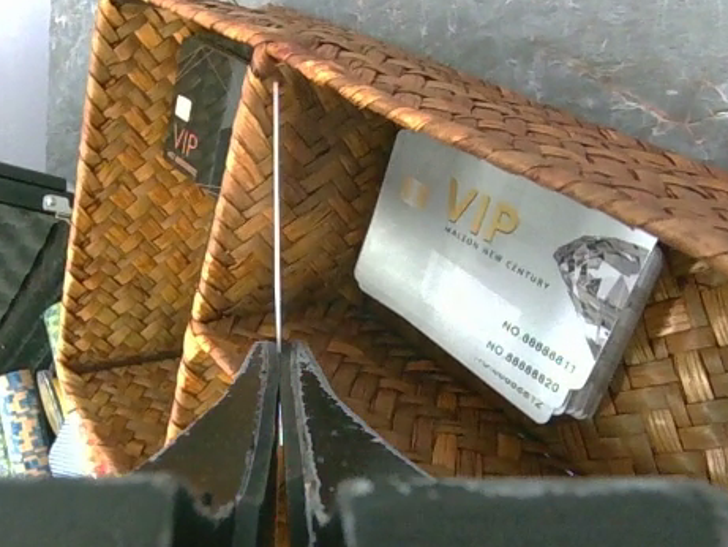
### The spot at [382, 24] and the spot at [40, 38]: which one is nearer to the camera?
the spot at [382, 24]

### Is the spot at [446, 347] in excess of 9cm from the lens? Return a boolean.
true

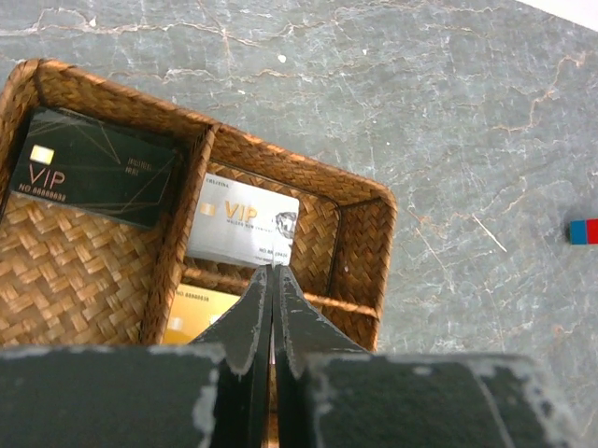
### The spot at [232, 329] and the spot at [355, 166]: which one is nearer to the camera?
the spot at [232, 329]

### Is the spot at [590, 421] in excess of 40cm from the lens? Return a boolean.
true

